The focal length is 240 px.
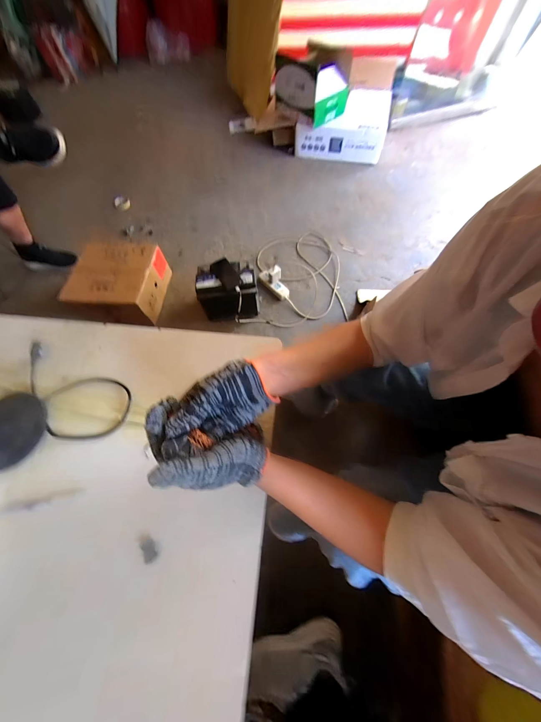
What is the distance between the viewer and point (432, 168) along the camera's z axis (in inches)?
55.32

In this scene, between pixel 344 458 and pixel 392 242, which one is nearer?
pixel 344 458

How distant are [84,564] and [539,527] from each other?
0.560 metres

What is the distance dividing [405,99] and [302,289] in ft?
4.730

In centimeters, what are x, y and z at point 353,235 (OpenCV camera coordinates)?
(42.1, -63.6, 122.0)

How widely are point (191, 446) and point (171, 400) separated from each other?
72mm

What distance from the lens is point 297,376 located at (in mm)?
330

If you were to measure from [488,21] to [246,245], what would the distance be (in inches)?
69.34

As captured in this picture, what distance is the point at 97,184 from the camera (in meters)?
1.526

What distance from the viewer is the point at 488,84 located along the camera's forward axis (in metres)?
1.525

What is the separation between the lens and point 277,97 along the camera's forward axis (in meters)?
1.449

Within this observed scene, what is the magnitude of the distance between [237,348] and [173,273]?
0.913 m

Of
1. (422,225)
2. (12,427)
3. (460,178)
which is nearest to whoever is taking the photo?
(12,427)

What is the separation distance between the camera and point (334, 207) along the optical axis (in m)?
1.392

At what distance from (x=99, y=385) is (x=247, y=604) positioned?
465 mm

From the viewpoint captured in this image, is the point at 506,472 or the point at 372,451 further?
the point at 372,451

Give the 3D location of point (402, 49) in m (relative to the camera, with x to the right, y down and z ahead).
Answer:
(0.710, -1.678, 1.302)

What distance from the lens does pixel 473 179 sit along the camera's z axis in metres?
1.437

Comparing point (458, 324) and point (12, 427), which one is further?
point (12, 427)

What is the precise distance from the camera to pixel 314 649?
58.2 centimetres

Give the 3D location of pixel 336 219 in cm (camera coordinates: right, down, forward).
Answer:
(35.4, -75.5, 129.3)

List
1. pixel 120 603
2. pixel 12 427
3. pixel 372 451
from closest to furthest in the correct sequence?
pixel 120 603 < pixel 12 427 < pixel 372 451

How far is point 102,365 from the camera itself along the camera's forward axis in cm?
51.2
